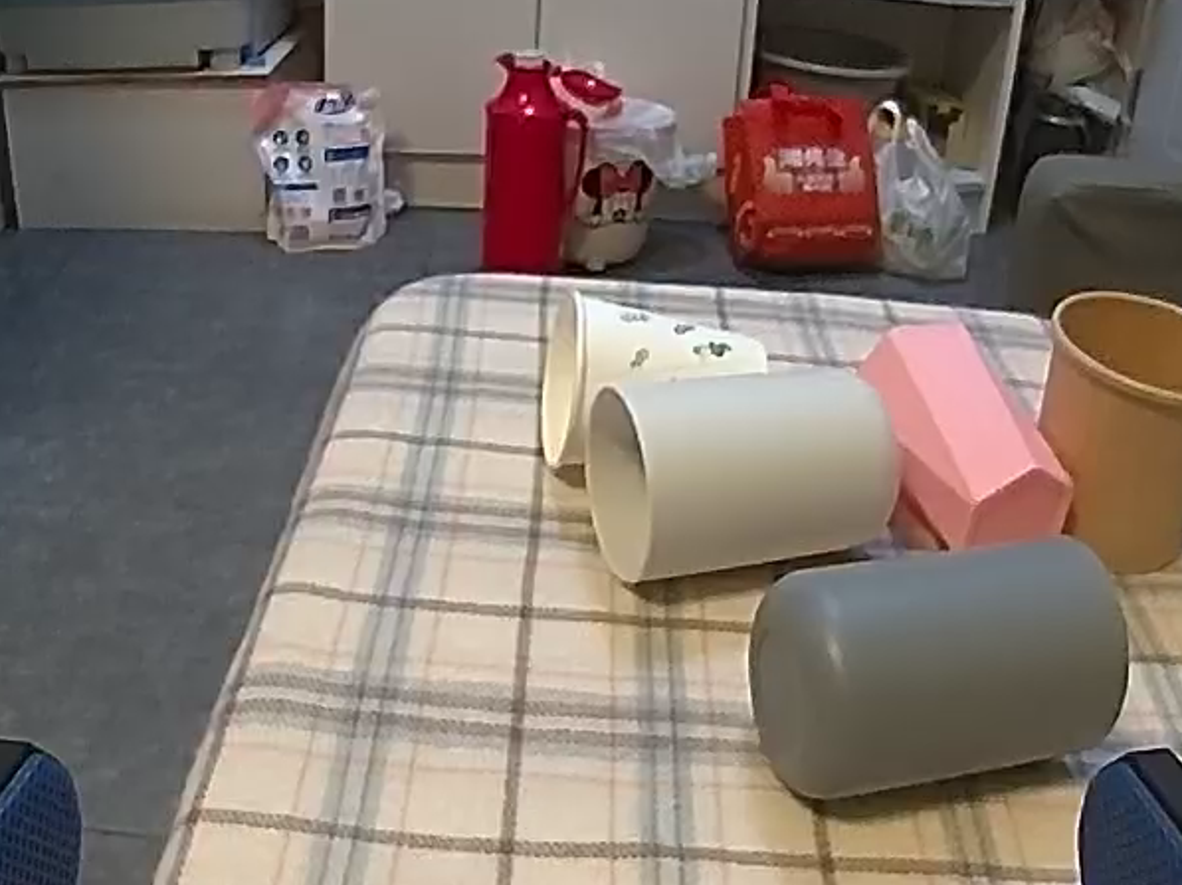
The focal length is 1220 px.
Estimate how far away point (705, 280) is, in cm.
191.7
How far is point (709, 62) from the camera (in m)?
1.970
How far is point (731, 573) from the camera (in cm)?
45.7
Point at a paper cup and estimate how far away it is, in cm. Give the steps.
Pixel: (771, 470)
Edges: (588, 490), (894, 439)
Apparent span = sqrt((894 - 588)^2 + (490 - 439)^2) = 310 px
Physical span ≈ 11.6 cm
Depth = focal length * physical span / apparent span = 1220 * 11.6 / 310 = 45.7 cm
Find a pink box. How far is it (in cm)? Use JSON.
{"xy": [979, 478], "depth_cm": 44.1}
